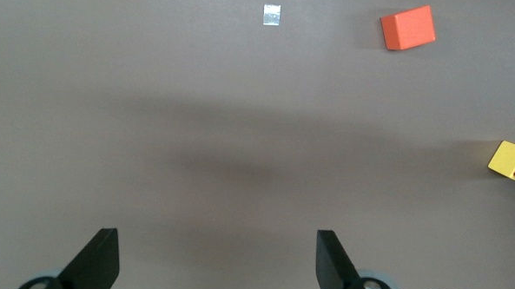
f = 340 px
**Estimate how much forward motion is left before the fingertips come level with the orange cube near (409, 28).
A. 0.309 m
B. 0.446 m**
A. 0.309 m

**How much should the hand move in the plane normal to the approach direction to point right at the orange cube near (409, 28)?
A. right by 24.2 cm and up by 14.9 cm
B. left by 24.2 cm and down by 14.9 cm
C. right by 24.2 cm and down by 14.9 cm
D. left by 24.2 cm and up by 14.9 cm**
A. right by 24.2 cm and up by 14.9 cm

